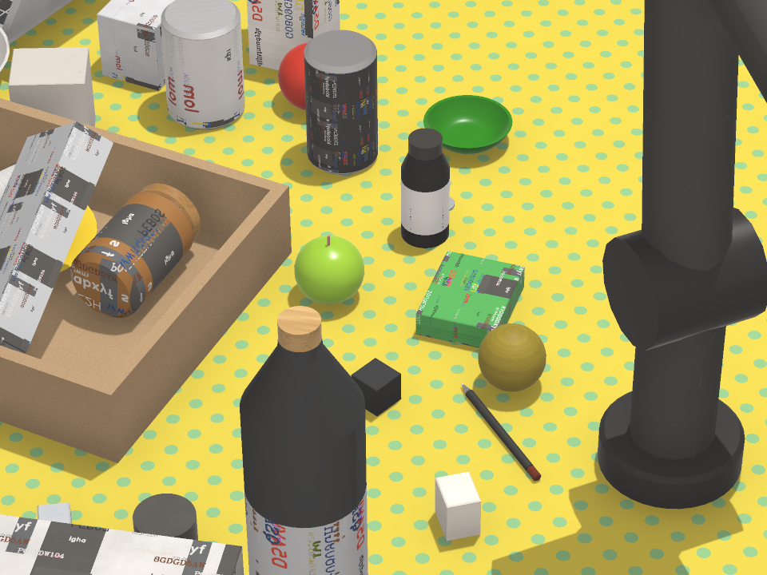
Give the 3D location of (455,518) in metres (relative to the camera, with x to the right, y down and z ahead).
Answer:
(0.056, 0.180, 2.015)

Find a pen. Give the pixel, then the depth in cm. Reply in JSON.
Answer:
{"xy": [502, 434], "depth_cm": 211.3}

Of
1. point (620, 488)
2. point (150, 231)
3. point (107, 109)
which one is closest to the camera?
point (620, 488)

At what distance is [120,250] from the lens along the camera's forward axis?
2198 mm

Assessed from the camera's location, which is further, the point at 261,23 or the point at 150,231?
the point at 261,23

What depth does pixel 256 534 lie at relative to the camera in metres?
1.855

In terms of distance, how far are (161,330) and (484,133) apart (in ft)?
1.504

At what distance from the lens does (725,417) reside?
82.09 inches

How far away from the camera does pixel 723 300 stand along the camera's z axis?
1939mm

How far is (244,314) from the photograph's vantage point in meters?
2.240

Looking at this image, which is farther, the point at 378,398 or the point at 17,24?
the point at 17,24

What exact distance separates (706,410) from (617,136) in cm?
47.3

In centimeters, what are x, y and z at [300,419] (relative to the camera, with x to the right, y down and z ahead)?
(-5.7, 9.1, 177.1)

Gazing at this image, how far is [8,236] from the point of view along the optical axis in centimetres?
216.1

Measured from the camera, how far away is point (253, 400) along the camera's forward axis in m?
1.789

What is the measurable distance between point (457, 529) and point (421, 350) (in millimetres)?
227

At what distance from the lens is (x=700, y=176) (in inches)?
74.01

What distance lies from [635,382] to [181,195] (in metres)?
0.468
